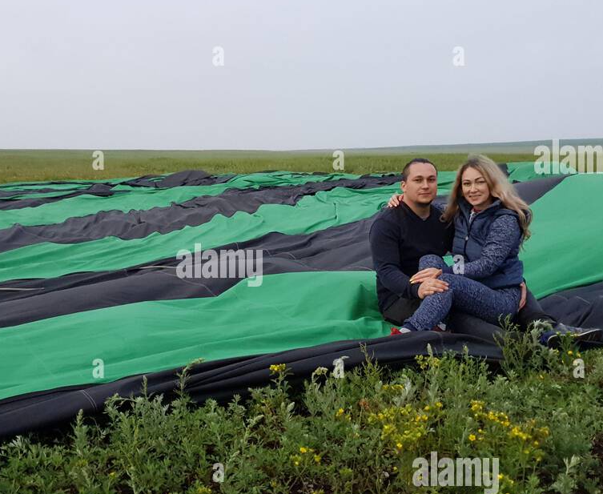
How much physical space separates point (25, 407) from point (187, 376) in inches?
34.1

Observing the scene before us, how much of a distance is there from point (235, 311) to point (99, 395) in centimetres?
176

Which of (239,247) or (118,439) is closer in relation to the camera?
(118,439)

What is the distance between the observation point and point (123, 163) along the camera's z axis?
31.7 metres

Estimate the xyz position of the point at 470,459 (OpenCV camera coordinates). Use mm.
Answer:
(737, 936, 3217)

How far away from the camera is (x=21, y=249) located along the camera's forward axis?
7.32 metres

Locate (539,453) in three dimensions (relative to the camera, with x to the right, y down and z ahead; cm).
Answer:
(104, 91, 327)

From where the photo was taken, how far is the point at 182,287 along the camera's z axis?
582 cm

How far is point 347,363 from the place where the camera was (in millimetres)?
4193

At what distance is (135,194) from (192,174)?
2.44 m

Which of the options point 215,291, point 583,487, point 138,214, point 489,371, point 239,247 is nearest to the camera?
point 583,487

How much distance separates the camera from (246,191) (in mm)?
12229

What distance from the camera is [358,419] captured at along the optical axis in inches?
145

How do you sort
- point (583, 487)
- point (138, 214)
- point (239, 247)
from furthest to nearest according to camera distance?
1. point (138, 214)
2. point (239, 247)
3. point (583, 487)

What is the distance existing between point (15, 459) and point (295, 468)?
1.28 metres

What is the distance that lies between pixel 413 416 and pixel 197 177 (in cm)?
1119

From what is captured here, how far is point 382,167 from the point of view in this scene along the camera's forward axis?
2008 cm

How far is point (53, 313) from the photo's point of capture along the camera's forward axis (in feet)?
16.6

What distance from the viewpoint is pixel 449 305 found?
191 inches

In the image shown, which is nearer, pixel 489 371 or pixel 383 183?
pixel 489 371

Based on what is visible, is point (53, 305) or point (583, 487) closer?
point (583, 487)

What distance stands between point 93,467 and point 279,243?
492 centimetres

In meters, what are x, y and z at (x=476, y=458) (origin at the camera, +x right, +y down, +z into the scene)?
(0.77, 0.94, 3.27)
